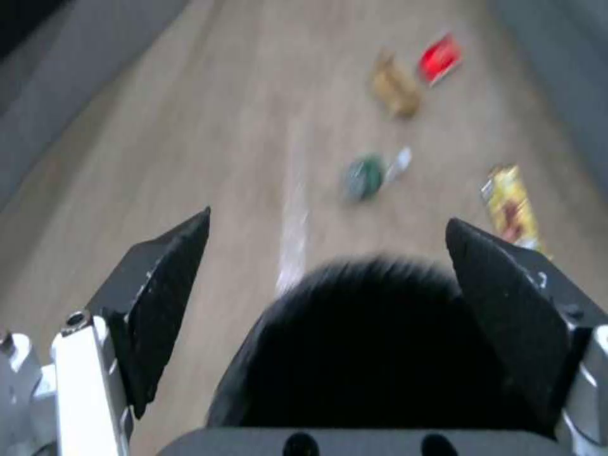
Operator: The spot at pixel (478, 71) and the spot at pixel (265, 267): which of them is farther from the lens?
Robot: The spot at pixel (478, 71)
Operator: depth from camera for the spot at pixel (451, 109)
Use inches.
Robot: 34.9 in
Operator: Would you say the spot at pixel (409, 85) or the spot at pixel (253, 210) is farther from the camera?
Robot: The spot at pixel (409, 85)
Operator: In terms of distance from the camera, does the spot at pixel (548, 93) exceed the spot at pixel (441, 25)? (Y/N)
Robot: N
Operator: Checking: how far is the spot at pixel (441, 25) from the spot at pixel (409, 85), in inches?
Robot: 18.5 in
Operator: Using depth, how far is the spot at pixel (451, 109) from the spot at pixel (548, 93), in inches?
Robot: 12.2 in
